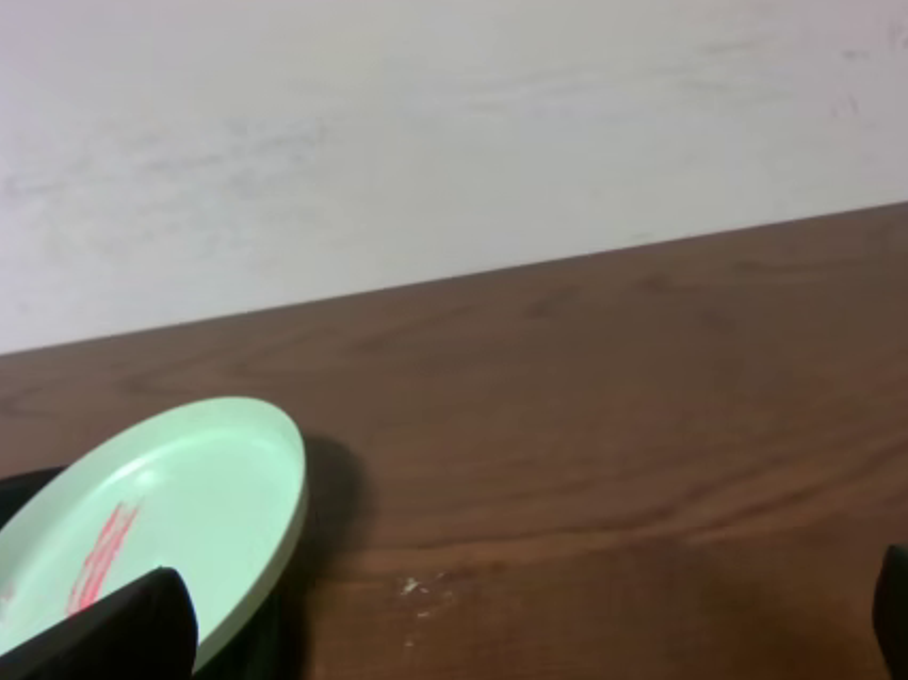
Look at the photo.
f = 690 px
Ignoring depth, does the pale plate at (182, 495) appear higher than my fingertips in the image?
yes
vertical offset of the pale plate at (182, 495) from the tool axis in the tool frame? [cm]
down: 15
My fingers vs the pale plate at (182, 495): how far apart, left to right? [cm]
left: 18
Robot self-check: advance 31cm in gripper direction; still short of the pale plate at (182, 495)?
no
